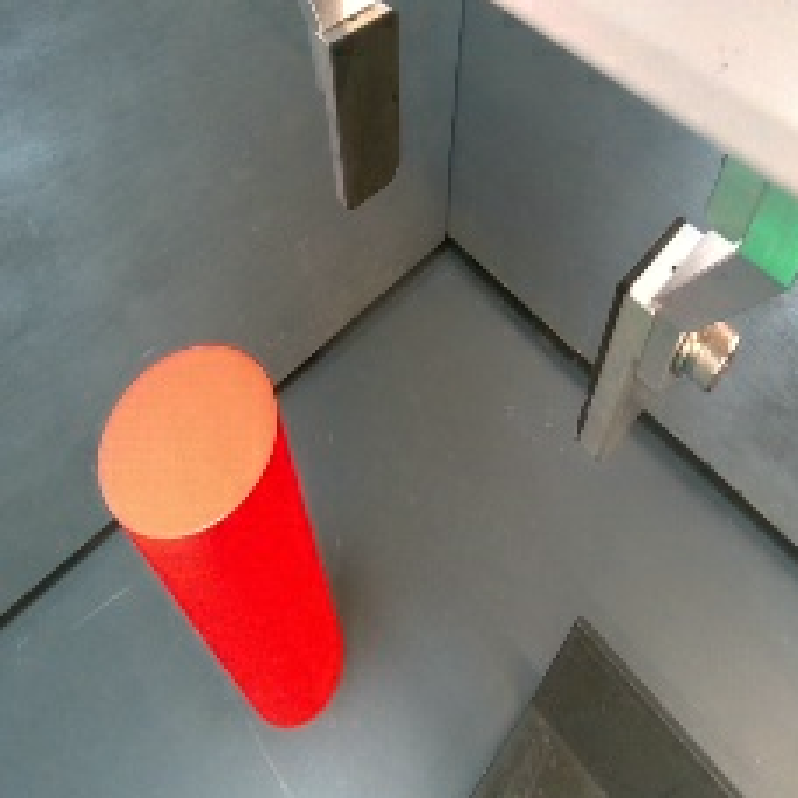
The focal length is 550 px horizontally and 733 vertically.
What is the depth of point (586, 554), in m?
0.303
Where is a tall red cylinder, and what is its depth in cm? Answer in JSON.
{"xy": [197, 467], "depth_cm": 15.0}
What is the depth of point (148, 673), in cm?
27.1
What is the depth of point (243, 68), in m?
0.320
